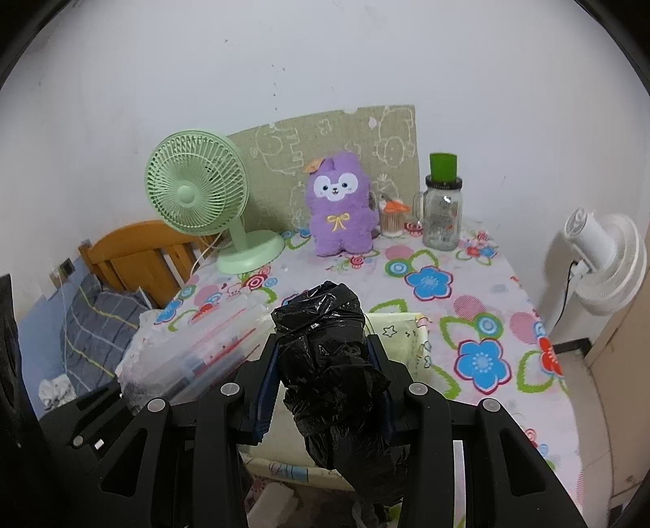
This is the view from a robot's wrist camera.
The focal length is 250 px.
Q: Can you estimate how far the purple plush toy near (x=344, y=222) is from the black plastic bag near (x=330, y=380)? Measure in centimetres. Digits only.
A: 41.6
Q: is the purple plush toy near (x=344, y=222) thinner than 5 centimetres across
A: no
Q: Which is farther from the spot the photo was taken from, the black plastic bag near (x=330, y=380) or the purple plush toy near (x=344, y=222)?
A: purple plush toy
